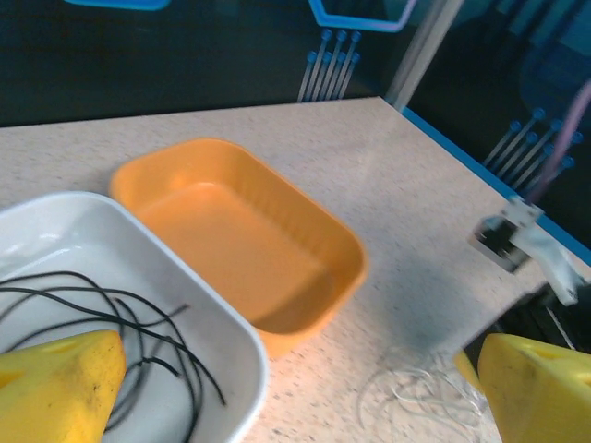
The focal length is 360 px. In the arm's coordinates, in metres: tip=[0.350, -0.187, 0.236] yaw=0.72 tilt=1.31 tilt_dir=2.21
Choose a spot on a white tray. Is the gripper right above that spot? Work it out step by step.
White tray: pixel (232, 342)
Spot straight below the gripper: below the picture
Gap right in the picture ~ -0.003 m
Gap up in the picture ~ 0.094 m
Picture right, in the arm's axes = (cos(yaw), sin(yaw)) = (cos(0.72), sin(0.72)) = (0.752, 0.659)
Picture up, in the arm's axes = (-sin(yaw), cos(yaw)) = (-0.659, 0.752)
Move = gap right * picture right + gap up * picture up = -0.003 * (0.752, 0.659) + 0.094 * (-0.659, 0.752) = (-0.064, 0.069) m
Goal = tip + move = (0.350, -0.187) + (-0.064, 0.069) = (0.286, -0.118) m
Distance to move = sqrt((-0.064)**2 + 0.069**2) = 0.094 m
Lined up (within 0.02 m)? 0.094 >= 0.02, so no
